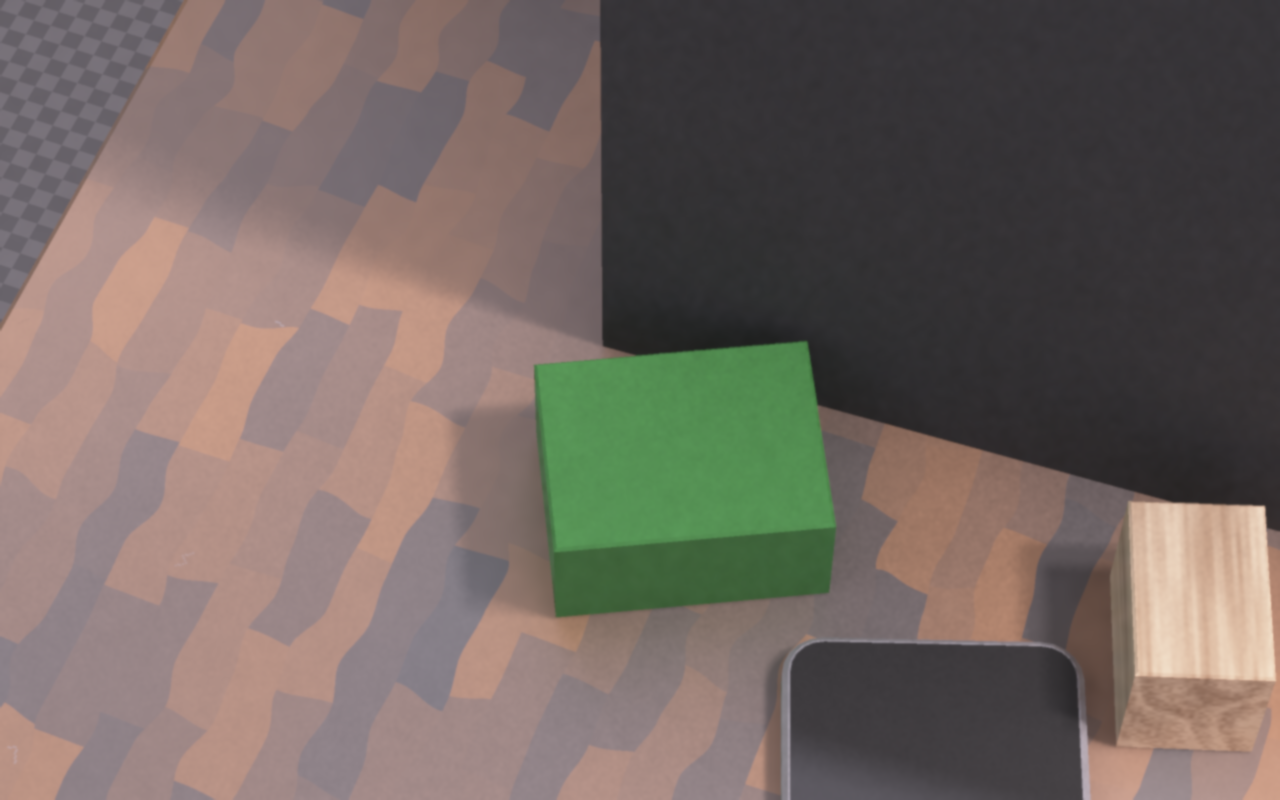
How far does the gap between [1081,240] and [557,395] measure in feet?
0.467

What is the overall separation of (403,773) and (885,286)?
17.0 cm

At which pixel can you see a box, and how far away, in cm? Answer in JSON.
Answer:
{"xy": [683, 479], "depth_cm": 87.1}

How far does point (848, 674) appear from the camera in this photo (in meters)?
0.872

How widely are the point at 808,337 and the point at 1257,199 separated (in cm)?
14.6

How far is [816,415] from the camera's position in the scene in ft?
2.890

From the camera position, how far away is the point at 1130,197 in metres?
0.808

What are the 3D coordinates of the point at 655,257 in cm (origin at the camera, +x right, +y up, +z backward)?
(0.4, 3.6, -89.0)

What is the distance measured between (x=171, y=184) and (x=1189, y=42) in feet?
1.057

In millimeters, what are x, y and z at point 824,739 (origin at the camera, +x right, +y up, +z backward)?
(46, -84, -862)

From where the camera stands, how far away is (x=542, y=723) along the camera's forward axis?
2.865 ft

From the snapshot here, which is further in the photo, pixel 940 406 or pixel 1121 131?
pixel 940 406

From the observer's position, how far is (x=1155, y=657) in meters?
0.840

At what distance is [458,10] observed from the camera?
0.994m

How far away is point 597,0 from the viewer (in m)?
0.996

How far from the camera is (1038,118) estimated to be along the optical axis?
31.27 inches

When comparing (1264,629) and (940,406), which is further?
(940,406)
